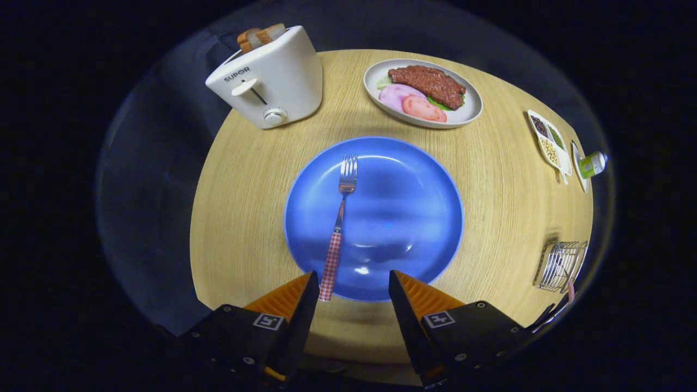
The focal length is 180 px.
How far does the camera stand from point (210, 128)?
0.477m

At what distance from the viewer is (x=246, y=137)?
286 mm

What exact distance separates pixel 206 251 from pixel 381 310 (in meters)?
0.358

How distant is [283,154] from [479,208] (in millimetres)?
308

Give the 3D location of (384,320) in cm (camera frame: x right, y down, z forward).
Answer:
(4.5, 19.1, 19.8)

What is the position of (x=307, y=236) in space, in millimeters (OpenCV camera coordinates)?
(-57, 48, 218)

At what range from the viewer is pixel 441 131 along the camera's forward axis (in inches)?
8.92

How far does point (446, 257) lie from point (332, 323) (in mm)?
196

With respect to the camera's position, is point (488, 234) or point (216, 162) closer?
point (488, 234)

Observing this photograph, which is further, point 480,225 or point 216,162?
point 216,162

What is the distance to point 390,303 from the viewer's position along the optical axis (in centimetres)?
20.1

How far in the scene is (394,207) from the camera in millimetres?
213

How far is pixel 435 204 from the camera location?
0.662ft

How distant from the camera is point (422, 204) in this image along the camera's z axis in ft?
0.678

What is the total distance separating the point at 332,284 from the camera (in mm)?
179

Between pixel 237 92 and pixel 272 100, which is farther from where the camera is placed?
pixel 272 100

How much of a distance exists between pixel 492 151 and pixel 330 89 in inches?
12.35

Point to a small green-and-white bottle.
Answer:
(592, 164)
